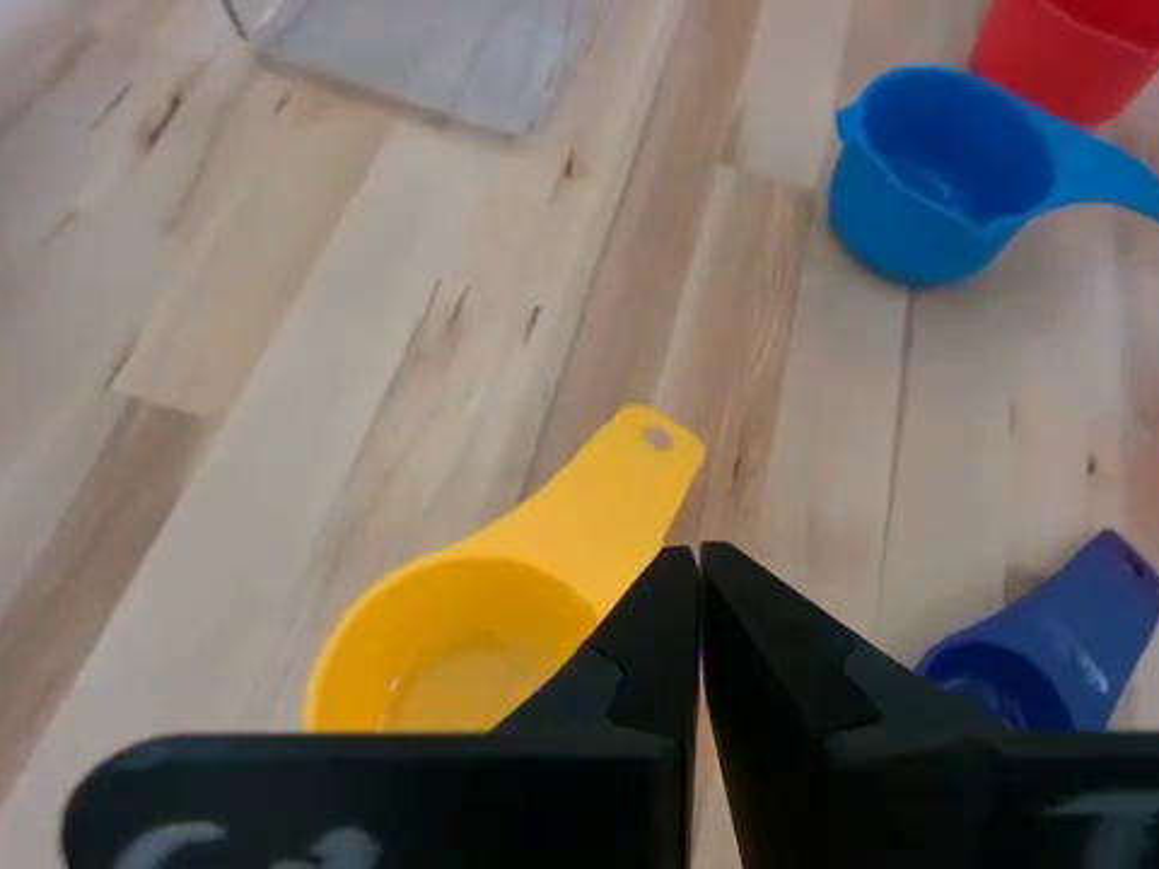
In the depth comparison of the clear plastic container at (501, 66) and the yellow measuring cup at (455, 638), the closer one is the yellow measuring cup.
